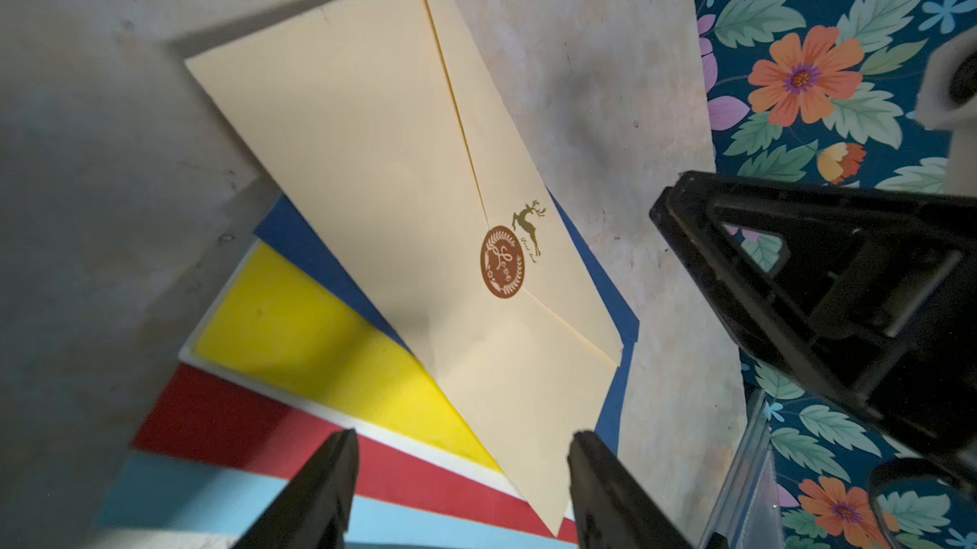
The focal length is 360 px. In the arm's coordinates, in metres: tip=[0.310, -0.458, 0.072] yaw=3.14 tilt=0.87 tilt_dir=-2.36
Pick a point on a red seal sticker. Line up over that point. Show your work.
Red seal sticker: pixel (502, 260)
Going straight down, the gripper lands at: (382, 401)
Gap right in the image ≈ 0.061 m
Gap up in the image ≈ 0.051 m
Image right, in the arm's axes = (cos(yaw), sin(yaw)) = (cos(3.14), sin(3.14)) = (-1.000, 0.002)
Image up, in the arm's axes = (-sin(yaw), cos(yaw)) = (-0.002, -1.000)
Move = gap right * image right + gap up * image up = 0.061 * (-1.000, 0.002) + 0.051 * (-0.002, -1.000) = (-0.061, -0.051) m
Goal = tip + move = (0.310, -0.458) + (-0.061, -0.051) = (0.249, -0.509) m
Distance to move = sqrt((-0.061)^2 + (-0.051)^2) = 0.080 m
Already lined up (within 0.02 m)? 0.080 >= 0.02, so no
